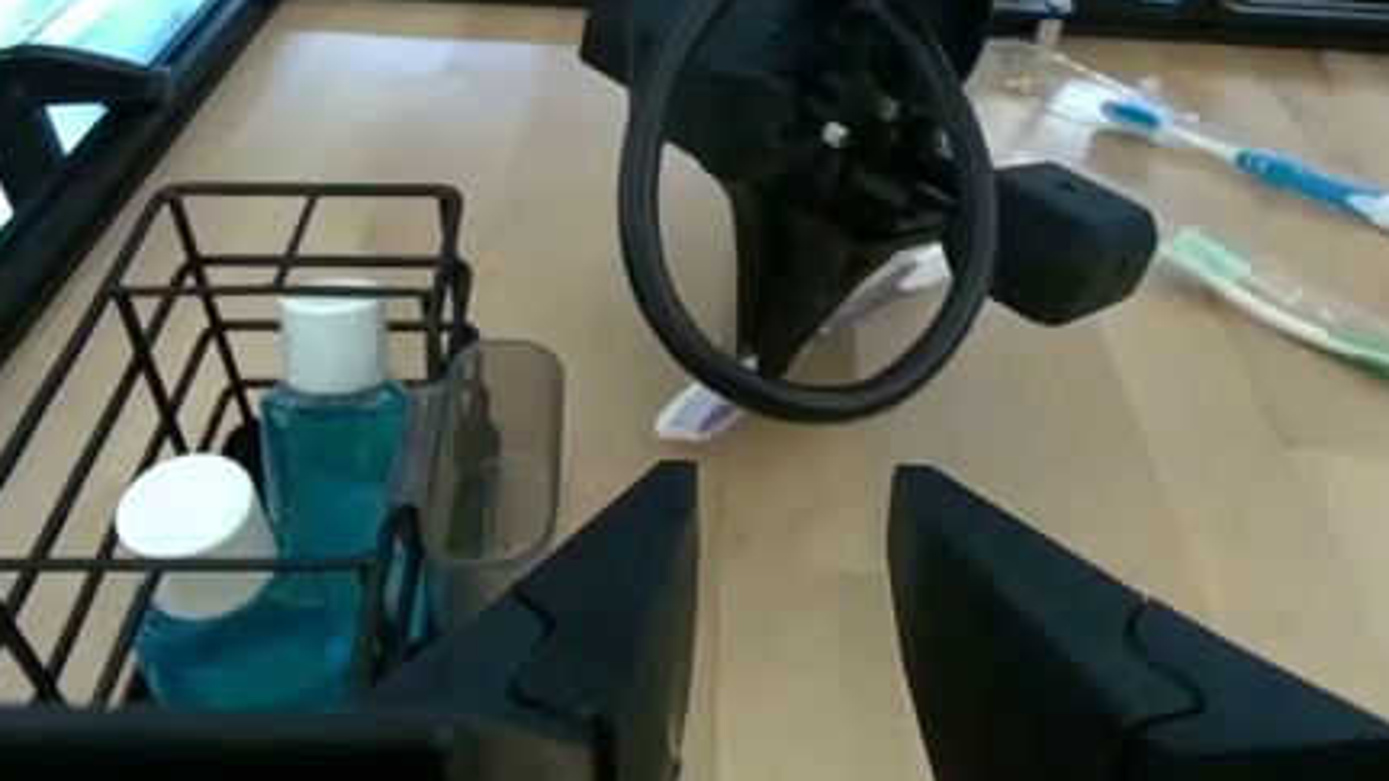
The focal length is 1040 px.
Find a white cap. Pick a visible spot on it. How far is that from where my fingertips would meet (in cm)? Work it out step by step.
Where the fingertips would meet: at (791, 507), depth ≈ 11.0 cm
White cap: at (339, 364), depth ≈ 22.6 cm
Ahead = object depth − fingertip depth = 22.6 − 11.0 = 11.6 cm
Right of the fingertips ≈ -8.8 cm
Down from the fingertips ≈ -1.0 cm
Total distance = √(ahead² + right² + down²) = √(11.6² + (-8.8)² + (-1.0)²) = 14.6 cm
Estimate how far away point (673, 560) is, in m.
0.08
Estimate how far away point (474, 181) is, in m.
0.44
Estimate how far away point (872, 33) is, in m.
0.25
